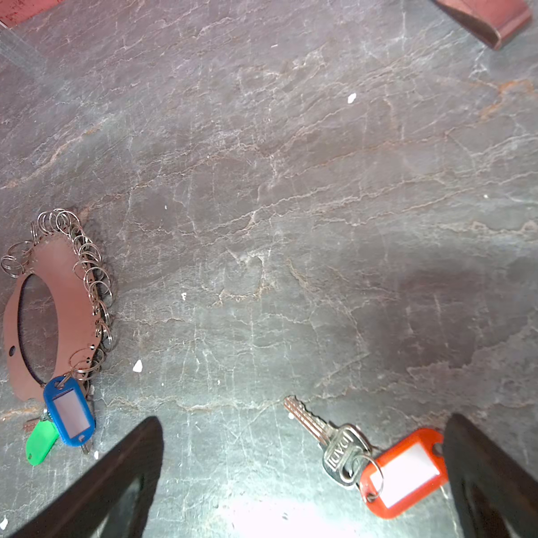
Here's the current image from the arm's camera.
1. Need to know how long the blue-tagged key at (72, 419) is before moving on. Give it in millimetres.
I'd guess 49 mm.
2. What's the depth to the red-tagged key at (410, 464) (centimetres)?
I'd estimate 14.5 cm.
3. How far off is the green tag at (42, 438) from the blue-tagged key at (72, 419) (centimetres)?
Estimated: 4.9 cm.
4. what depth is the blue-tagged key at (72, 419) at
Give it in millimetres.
213 mm.
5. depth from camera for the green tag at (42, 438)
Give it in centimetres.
The camera is 23.3 cm from the green tag at (42, 438).
